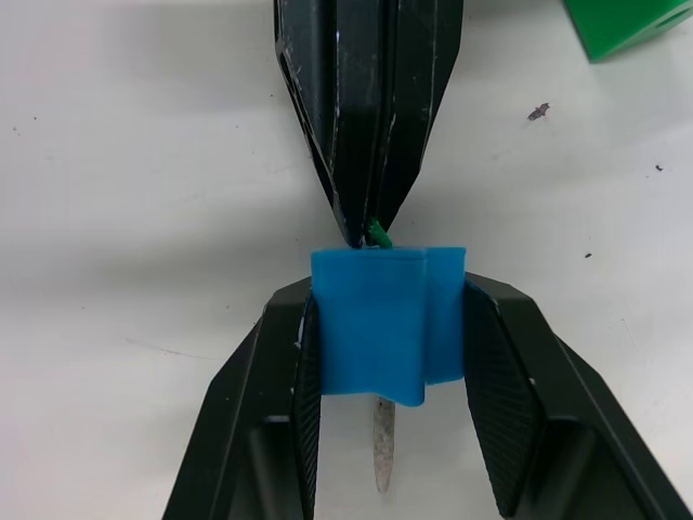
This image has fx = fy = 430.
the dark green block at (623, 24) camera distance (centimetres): 10.7
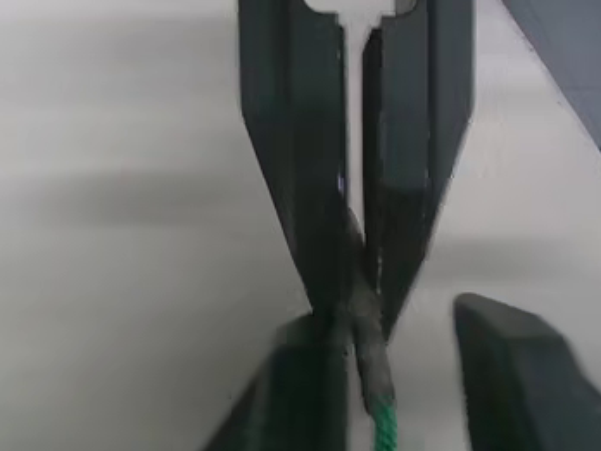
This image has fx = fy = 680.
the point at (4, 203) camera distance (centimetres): 17.1
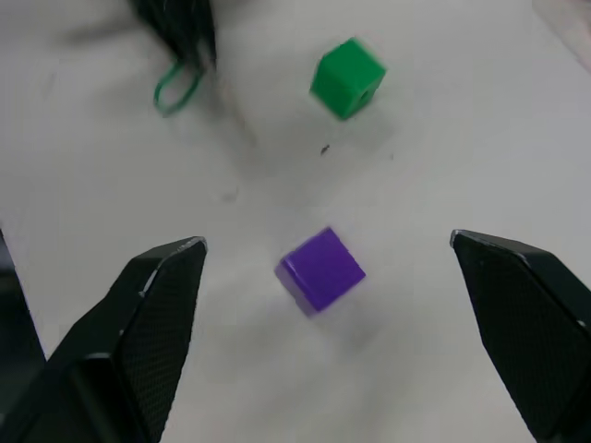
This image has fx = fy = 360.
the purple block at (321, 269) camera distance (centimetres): 15.8
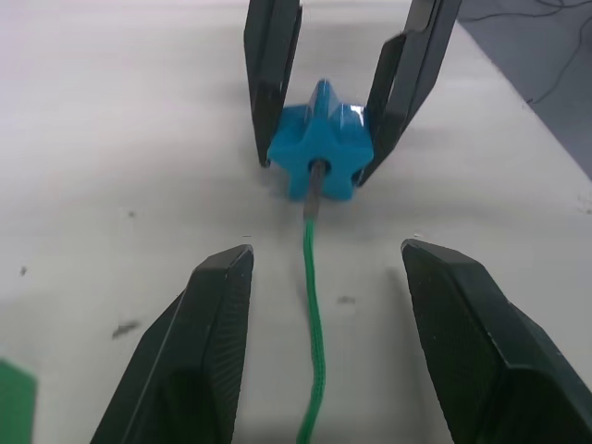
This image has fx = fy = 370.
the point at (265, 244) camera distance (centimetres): 11.6
